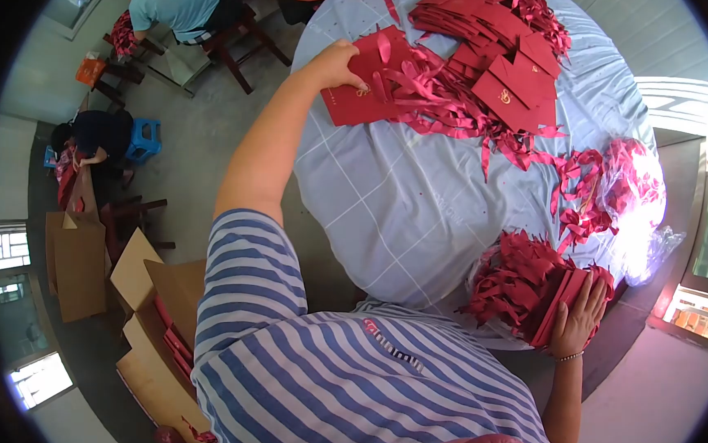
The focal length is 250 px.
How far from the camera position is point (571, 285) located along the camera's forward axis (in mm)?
285

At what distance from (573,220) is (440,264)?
0.404m

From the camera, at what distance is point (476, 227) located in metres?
0.504

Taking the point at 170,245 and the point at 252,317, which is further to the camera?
the point at 170,245

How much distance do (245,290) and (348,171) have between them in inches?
15.37

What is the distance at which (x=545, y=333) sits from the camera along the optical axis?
305 millimetres

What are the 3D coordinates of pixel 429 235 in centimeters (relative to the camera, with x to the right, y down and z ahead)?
(15.8, 2.9, 51.3)

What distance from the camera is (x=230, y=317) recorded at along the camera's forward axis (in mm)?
158

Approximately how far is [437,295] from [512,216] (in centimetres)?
24.6

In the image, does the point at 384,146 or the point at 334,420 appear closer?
the point at 334,420

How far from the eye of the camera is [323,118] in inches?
20.63

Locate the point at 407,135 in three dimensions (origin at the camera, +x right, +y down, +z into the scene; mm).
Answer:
(111, -183, 509)

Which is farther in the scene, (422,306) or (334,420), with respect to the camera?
(422,306)

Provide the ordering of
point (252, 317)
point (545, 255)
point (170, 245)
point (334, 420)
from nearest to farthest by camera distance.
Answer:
point (334, 420), point (252, 317), point (545, 255), point (170, 245)

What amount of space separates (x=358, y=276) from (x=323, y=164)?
0.253 m

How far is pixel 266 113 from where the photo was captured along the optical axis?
30.7 centimetres

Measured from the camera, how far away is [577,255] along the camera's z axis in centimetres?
48.0

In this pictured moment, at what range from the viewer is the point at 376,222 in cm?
51.9

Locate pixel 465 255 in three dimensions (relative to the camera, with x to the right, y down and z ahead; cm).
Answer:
(23.8, 7.4, 49.9)

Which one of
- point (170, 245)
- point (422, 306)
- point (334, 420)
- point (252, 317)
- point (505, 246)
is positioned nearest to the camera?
point (334, 420)

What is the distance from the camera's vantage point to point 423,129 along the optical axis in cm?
50.7

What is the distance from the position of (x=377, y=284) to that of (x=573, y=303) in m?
0.405

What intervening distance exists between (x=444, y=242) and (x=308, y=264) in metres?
1.304
